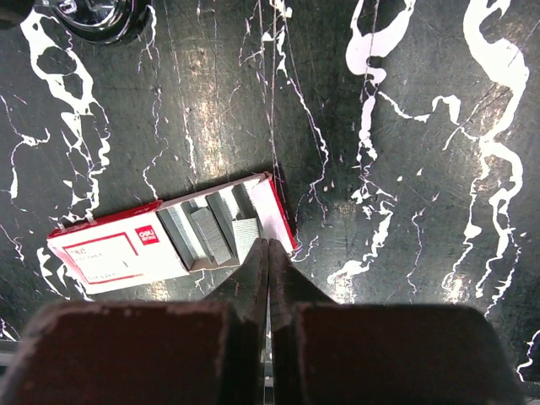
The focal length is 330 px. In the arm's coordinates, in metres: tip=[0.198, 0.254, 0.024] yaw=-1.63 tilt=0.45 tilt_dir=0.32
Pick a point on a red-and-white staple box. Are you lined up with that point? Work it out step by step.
Red-and-white staple box: at (110, 253)
Going straight down, the gripper lands at: (275, 232)
Offset right in the picture: about -0.082 m
Offset up in the picture: about -0.012 m
Picture right, in the arm's axes = (cos(yaw), sin(yaw)) = (cos(-1.63), sin(-1.63)) = (-0.059, -0.998)
Picture up, in the arm's axes = (-sin(yaw), cos(yaw)) = (0.998, -0.059)
Move = offset right * picture right + offset up * picture up = -0.082 * (-0.059, -0.998) + (-0.012) * (0.998, -0.059) = (-0.007, 0.083) m
Target = tip + move = (0.198, 0.254) + (-0.007, 0.083) = (0.191, 0.337) m
Distance to move = sqrt((-0.007)^2 + 0.083^2) = 0.083 m
Lined up (within 0.02 m)? 0.083 >= 0.02, so no
